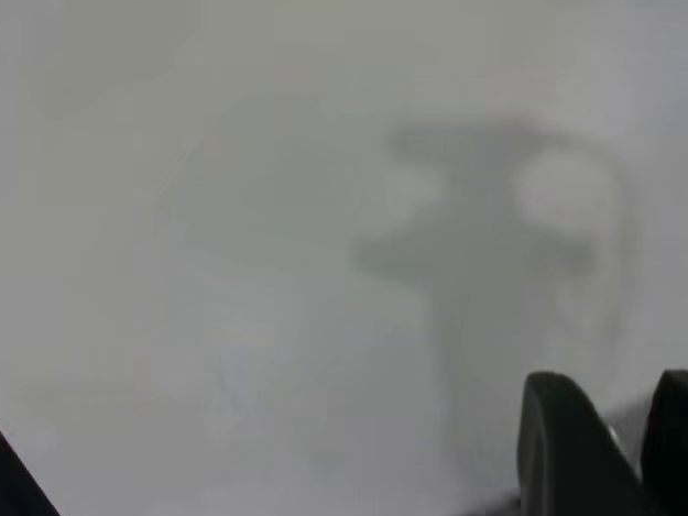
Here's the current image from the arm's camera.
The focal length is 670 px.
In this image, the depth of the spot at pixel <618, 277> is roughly 48.2 centimeters.
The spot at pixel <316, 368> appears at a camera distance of 54.3 centimeters.
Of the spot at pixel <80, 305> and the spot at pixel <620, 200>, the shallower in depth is the spot at pixel <620, 200>.
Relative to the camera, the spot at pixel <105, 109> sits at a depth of 54.3 centimeters.
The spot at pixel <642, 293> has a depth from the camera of 48.1 centimeters.
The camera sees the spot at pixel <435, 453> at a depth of 53.4 centimeters.
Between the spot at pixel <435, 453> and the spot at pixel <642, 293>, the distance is 19.8 centimeters.
